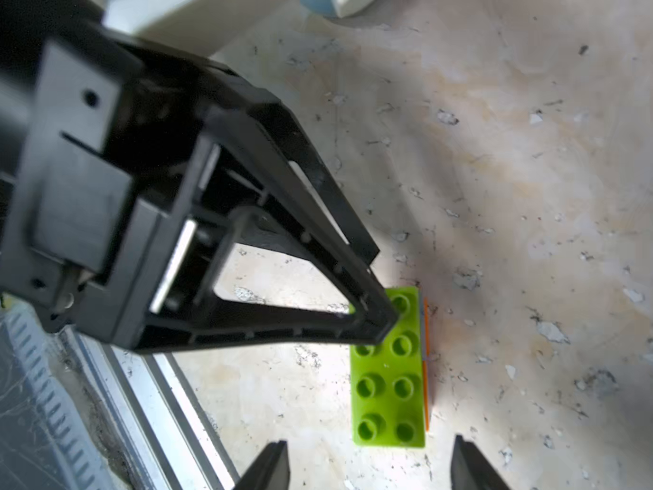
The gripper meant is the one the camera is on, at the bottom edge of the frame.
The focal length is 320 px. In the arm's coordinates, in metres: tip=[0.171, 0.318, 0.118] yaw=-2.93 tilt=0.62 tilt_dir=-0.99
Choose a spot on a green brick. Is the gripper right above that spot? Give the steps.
Green brick: pixel (388, 367)
Where the gripper would land: (381, 421)
Gap right in the image ≈ 0.002 m
Gap up in the image ≈ 0.021 m
Image right, in the arm's axes = (cos(yaw), sin(yaw)) = (cos(-2.93), sin(-2.93)) = (-0.978, -0.210)
Image up, in the arm's axes = (-sin(yaw), cos(yaw)) = (0.210, -0.978)
Move = gap right × image right + gap up × image up = 0.002 × (-0.978, -0.210) + 0.021 × (0.210, -0.978) = (0.002, -0.021) m
Goal = tip + move = (0.171, 0.318) + (0.002, -0.021) = (0.173, 0.297) m
Distance to move = √(0.002² + (-0.021)²) = 0.021 m
Lined up (within 0.02 m)? 0.021 ≥ 0.02, so no
